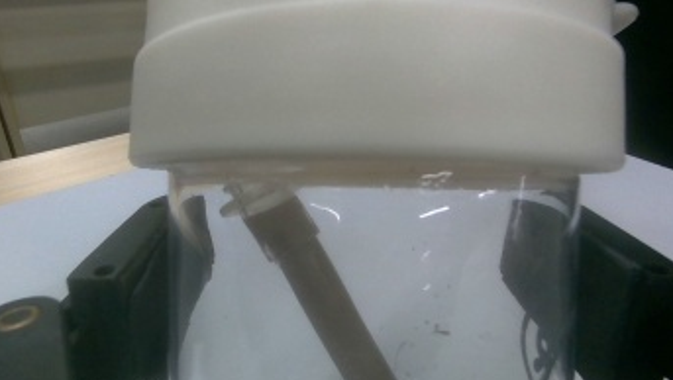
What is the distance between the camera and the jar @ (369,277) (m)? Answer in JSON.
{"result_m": 0.061}
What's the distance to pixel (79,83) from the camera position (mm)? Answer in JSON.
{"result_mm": 1267}
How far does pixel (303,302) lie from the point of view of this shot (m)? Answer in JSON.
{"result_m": 0.062}
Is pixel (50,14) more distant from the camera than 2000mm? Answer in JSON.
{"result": false}
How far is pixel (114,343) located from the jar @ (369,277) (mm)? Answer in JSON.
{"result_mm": 41}
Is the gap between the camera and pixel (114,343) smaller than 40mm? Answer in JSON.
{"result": false}
